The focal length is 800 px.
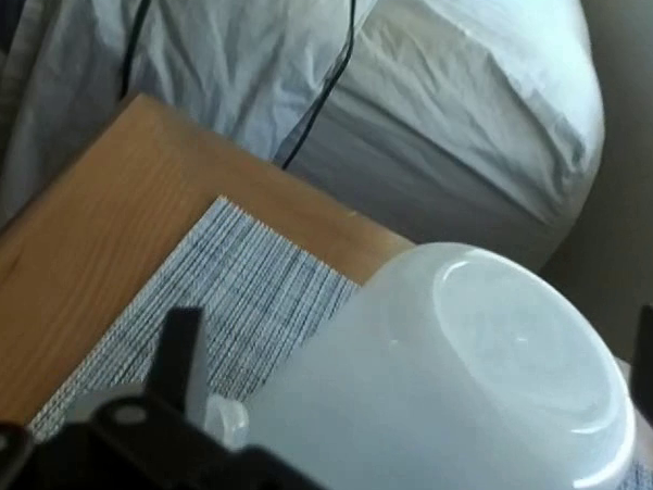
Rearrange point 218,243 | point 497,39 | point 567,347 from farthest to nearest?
1. point 497,39
2. point 218,243
3. point 567,347

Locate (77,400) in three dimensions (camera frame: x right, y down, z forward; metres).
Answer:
(-0.098, 0.061, 0.308)

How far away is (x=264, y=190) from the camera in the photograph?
476mm

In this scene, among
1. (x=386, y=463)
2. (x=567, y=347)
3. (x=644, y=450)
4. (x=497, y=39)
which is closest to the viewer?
(x=386, y=463)

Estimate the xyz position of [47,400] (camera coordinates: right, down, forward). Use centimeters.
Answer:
(-10.8, 6.0, 30.2)

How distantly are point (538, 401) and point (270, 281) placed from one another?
193mm

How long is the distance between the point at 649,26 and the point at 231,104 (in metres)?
0.704

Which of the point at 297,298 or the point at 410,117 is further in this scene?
the point at 410,117

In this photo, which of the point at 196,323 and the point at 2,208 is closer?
the point at 196,323

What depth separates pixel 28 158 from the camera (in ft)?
2.351

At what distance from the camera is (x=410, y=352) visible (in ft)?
0.839

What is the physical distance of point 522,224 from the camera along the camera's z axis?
31.41 inches

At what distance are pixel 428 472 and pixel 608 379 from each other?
73 mm

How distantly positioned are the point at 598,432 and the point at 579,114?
0.588 meters

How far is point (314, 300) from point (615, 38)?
94.9 cm

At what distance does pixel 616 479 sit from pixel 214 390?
0.551ft

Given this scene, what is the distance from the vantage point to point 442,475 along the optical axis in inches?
9.64

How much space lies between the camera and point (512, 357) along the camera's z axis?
0.261m

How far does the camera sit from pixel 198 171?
1.499 ft

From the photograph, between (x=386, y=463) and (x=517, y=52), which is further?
(x=517, y=52)

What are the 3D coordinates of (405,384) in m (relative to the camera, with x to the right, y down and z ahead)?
(0.024, 0.044, 0.253)

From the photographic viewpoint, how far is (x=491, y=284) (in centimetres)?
28.6

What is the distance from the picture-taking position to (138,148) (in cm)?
44.4
